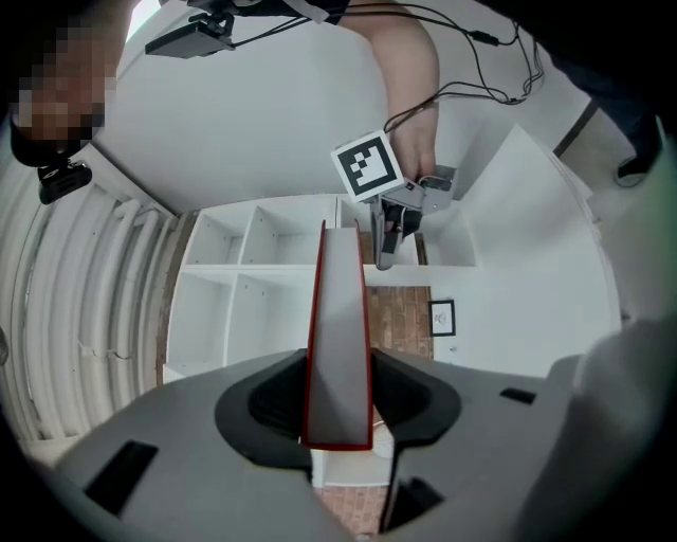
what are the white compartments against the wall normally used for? they're shelves, normally used for storing things like books.
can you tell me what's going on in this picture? a gripper is holding a red-covered book in front of white shelves, while a person's arm with another gripper device reaches in from the top.
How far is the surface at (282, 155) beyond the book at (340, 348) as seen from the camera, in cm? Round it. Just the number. 62
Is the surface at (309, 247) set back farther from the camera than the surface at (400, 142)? Yes.
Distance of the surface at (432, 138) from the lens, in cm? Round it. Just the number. 15
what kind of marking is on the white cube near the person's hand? it has a black and white square marker pattern on it.
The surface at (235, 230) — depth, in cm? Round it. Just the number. 76
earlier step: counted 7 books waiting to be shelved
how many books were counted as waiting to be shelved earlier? 7 books were counted.
